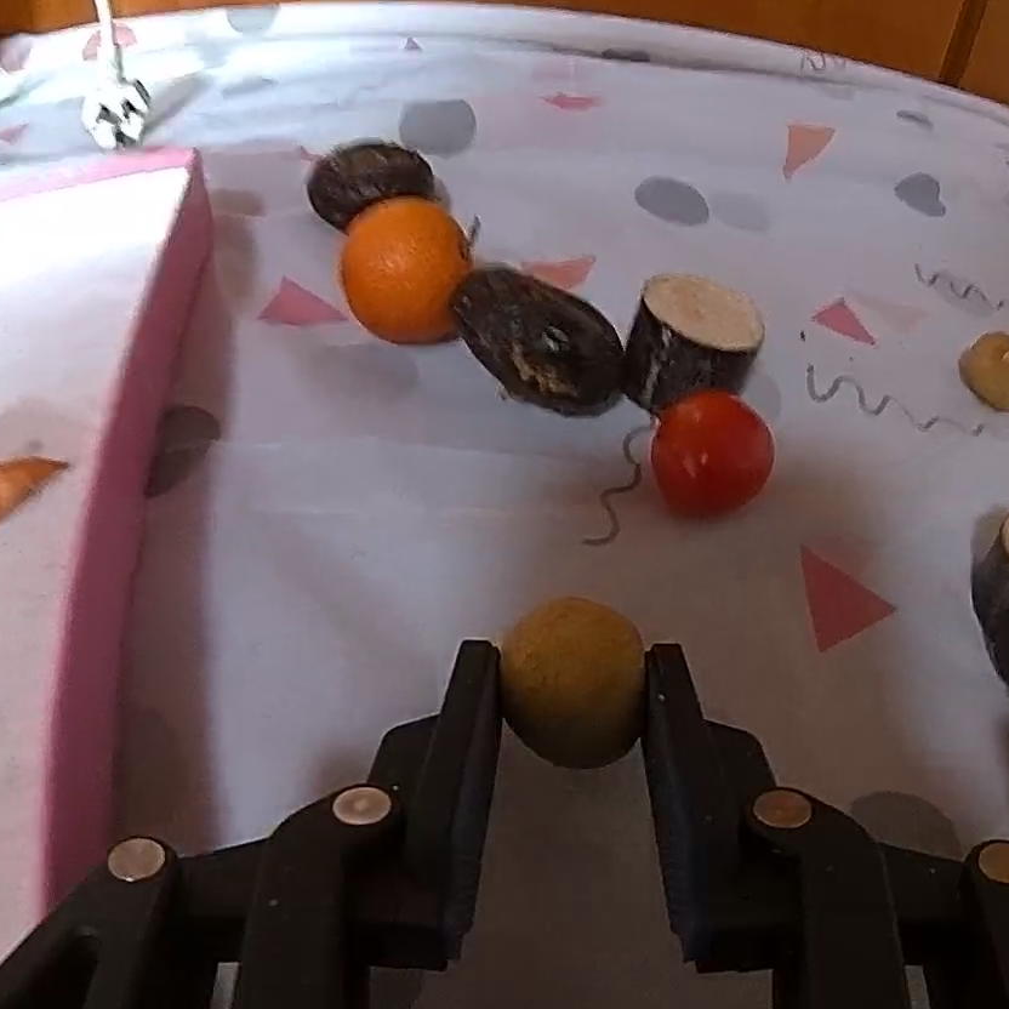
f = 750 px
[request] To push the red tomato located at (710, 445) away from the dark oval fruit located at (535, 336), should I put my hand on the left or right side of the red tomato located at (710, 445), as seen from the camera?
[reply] Left
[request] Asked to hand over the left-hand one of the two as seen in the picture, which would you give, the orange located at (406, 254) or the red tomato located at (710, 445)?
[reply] The orange
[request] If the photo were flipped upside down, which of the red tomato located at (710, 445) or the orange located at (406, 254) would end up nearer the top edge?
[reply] The red tomato
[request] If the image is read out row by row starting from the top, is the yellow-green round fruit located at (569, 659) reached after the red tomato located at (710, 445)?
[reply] Yes
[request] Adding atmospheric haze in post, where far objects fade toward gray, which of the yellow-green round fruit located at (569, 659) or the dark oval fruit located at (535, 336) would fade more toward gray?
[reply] The dark oval fruit
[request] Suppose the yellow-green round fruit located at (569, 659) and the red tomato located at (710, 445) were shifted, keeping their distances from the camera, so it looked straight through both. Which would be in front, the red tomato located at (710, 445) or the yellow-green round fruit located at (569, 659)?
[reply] The yellow-green round fruit
